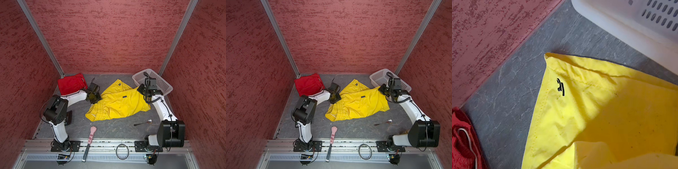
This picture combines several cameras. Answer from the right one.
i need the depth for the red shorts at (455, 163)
Roughly 60.1 cm
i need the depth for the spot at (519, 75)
Roughly 51.6 cm
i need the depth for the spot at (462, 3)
Roughly 43.4 cm
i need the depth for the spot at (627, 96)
Roughly 27.4 cm
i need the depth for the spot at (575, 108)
Roughly 34.4 cm
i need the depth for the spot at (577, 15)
Roughly 39.6 cm
